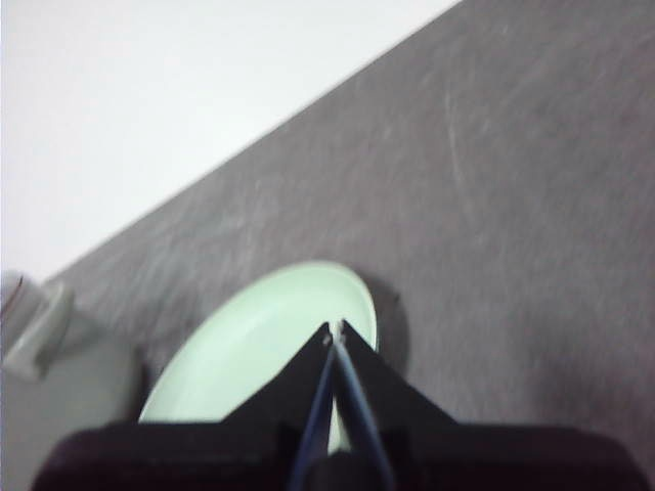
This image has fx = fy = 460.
Query: Of point [597, 422] and point [131, 409], which has the smaller depth?
Result: point [597, 422]
Query: Of the plate at [257, 349] and point [524, 319], which has the smaller depth?
Result: point [524, 319]
Query: Of point [563, 194] and point [527, 105], which has the smaller depth?
Result: point [563, 194]
Query: Of point [254, 100] and point [317, 250], which has the smaller depth?
Result: point [317, 250]
Query: Give the 3D distance separating point [524, 319] and the plate at [257, 349]. [centimeters] No need to be exact.
Result: 20
